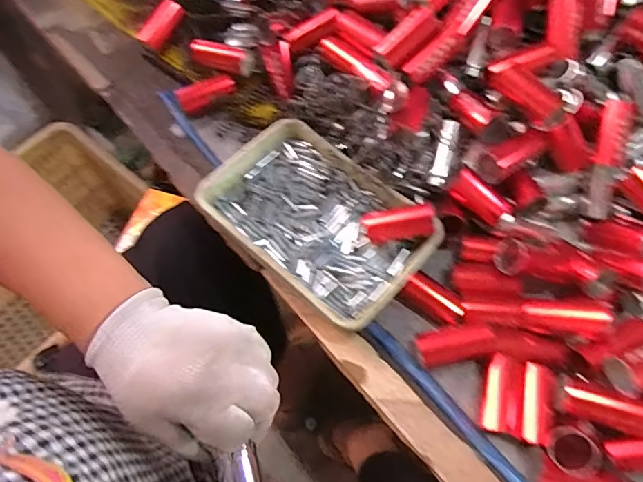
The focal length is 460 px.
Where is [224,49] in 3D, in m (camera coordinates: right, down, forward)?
(-0.111, -0.218, 0.521)

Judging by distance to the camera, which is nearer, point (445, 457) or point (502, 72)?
point (445, 457)

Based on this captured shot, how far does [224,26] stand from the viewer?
57.5 centimetres

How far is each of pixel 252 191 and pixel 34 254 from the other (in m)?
0.204

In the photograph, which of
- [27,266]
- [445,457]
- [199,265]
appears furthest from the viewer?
[199,265]

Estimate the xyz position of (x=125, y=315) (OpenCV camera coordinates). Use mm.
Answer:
(-124, 47, 290)

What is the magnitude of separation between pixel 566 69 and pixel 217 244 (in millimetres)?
468

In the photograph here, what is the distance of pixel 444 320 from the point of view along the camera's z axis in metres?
0.396

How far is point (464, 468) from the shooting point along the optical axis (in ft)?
1.205

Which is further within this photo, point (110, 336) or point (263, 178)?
point (263, 178)

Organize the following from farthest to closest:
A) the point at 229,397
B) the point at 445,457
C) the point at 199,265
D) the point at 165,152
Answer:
the point at 199,265, the point at 165,152, the point at 445,457, the point at 229,397

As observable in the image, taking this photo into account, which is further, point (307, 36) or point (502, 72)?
point (307, 36)

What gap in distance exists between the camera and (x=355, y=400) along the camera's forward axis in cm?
91.3

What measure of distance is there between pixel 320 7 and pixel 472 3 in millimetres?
160

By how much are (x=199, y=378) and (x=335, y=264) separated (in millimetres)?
194

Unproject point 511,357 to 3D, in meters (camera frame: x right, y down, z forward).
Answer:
(0.160, 0.098, 0.386)

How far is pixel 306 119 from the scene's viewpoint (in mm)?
484

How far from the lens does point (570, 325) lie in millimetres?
371

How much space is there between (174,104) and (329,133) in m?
0.177

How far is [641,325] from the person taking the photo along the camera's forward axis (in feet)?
1.228

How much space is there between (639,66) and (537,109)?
0.101 meters

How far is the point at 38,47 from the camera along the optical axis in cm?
120.0

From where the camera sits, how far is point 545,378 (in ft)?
1.235
